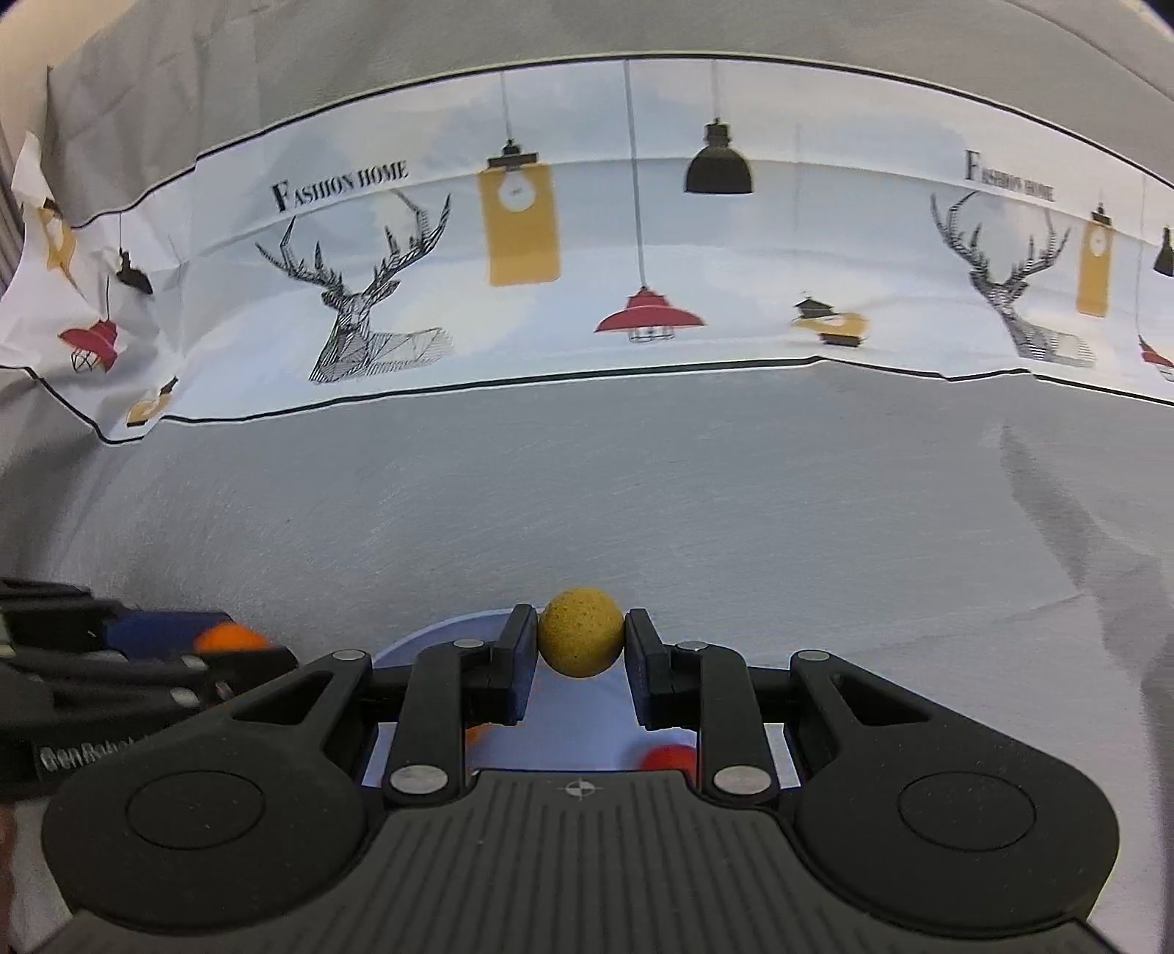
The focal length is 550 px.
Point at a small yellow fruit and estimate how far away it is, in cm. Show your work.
Pixel: (580, 633)
Edge pixels: (581, 587), (581, 678)
Apparent size = 678 − 587 = 91 px
Actual size ≈ 2.4 cm
Distance = focal length × actual size / apparent size = 550 × 2.4 / 91 = 14.5 cm
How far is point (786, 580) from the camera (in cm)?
26.9
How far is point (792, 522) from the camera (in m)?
0.288
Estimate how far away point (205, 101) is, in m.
0.318
